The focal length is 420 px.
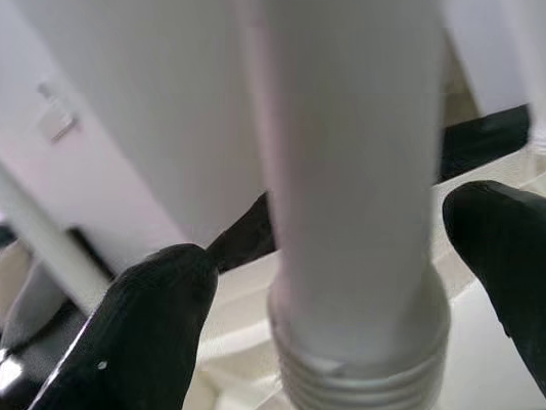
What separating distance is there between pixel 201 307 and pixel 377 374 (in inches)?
1.53

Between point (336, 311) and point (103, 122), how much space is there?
3.099ft

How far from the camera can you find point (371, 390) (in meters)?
0.083

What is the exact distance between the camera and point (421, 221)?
3.24 inches

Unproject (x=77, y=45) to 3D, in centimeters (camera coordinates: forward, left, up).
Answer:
(87.8, 40.9, 33.4)

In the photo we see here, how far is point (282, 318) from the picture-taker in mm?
89

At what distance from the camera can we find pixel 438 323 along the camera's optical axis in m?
0.085

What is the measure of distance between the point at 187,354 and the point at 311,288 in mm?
26

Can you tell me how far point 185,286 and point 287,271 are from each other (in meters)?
0.021

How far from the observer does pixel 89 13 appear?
858 millimetres

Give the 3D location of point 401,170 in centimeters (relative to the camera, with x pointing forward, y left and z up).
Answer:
(7.4, -2.3, 0.6)

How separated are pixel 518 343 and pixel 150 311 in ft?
0.227

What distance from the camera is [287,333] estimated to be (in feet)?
0.291

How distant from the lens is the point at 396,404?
83mm

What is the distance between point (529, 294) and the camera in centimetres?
7.0

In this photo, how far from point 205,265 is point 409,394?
2.01 inches

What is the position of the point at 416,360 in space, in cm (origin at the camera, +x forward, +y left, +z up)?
(8.2, -2.9, -3.1)

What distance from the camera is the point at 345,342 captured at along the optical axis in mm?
83
